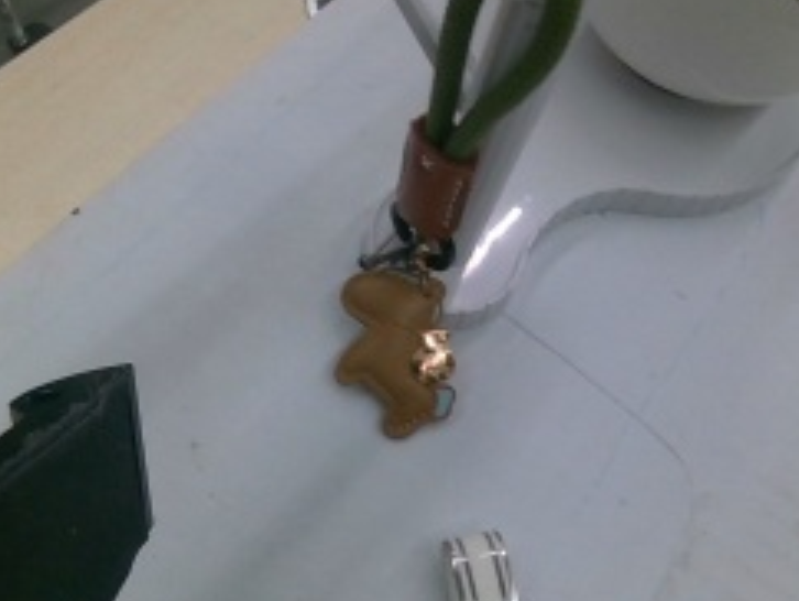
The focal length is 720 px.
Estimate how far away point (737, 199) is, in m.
0.294
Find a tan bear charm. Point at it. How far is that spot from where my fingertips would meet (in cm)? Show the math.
Where the fingertips would meet: at (481, 397), depth ≈ 11.2 cm
Tan bear charm: at (397, 361), depth ≈ 24.2 cm
Forward = object depth − fingertip depth = 24.2 − 11.2 = 13.0 cm
Right of the fingertips ≈ -1.6 cm
Down from the fingertips ≈ -0.4 cm
Straight-line distance = √(forward² + right² + down²) = √(13.0² + (-1.6)² + (-0.4)²) = 13.1 cm
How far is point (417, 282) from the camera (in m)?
0.245
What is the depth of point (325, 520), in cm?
23.2
